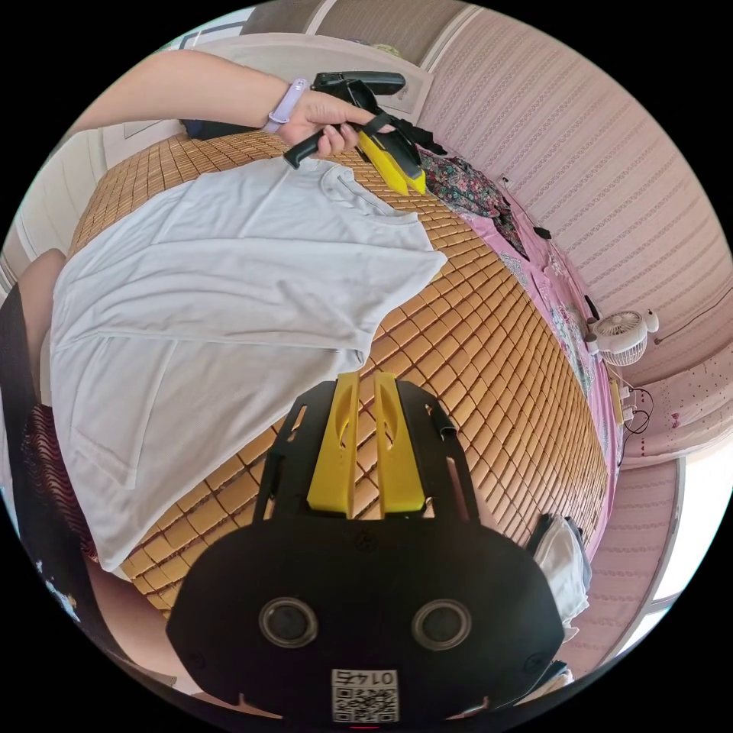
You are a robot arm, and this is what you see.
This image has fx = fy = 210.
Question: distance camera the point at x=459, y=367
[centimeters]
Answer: Around 26 centimeters.

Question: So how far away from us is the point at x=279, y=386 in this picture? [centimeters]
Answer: Around 19 centimeters.

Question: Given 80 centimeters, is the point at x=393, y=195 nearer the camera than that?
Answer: Yes.

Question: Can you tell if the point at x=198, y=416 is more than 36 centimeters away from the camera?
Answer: No.

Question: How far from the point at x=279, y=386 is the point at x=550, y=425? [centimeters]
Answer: Around 44 centimeters.

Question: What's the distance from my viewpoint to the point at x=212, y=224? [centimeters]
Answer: Around 22 centimeters.

